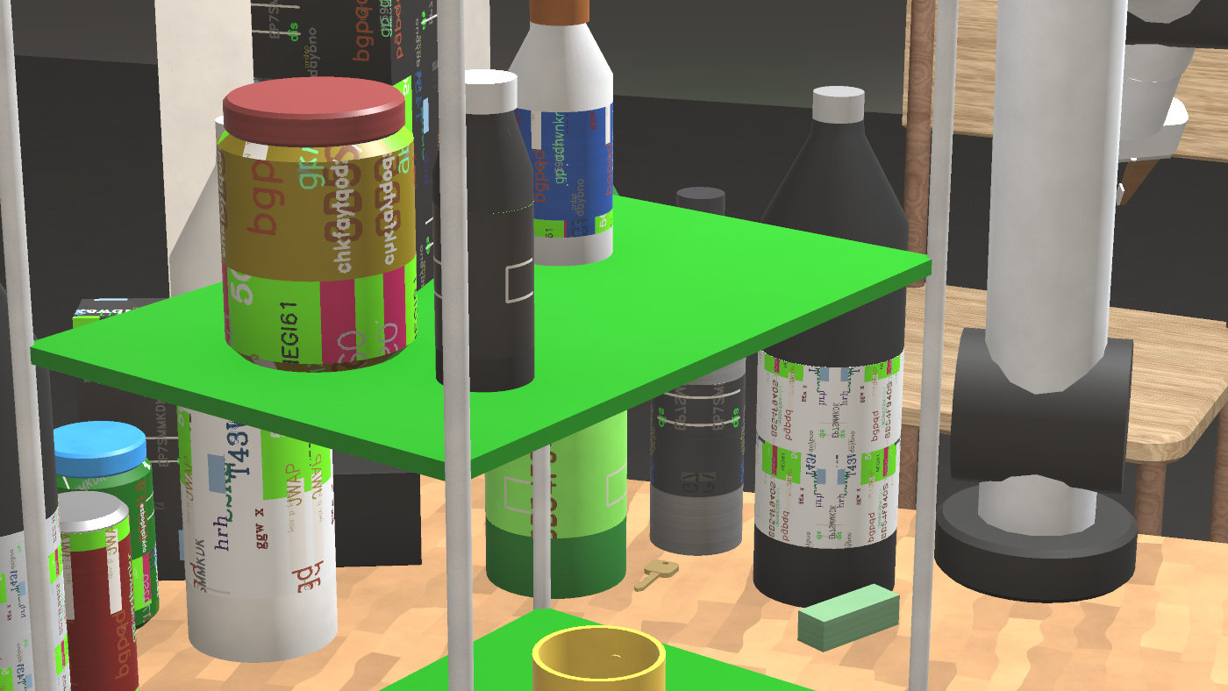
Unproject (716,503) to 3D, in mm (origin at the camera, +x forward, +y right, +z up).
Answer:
(1646, 65, -100)

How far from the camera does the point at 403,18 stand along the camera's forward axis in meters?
1.214

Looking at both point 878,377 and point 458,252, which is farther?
point 878,377

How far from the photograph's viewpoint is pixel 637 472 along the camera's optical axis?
3.733 meters

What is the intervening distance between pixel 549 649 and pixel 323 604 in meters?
0.266

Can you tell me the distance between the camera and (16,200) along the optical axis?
116.0 centimetres

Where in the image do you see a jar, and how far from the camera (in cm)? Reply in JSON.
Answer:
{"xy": [317, 224], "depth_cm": 112.2}

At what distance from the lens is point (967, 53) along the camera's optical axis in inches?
114.90

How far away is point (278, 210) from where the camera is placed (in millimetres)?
1121

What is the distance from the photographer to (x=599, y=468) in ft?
5.159

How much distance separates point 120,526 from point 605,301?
299mm

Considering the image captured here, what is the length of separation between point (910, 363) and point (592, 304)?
153.4 cm

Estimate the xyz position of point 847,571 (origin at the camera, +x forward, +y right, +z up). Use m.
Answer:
(1.568, 0.141, -0.137)

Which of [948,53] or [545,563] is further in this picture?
[545,563]

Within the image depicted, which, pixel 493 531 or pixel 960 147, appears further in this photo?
pixel 960 147

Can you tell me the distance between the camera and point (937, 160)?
1310mm

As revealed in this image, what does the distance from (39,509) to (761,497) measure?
51.8cm

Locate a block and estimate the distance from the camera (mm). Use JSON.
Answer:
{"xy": [848, 617], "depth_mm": 1523}

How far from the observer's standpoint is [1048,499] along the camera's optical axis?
62.56 inches
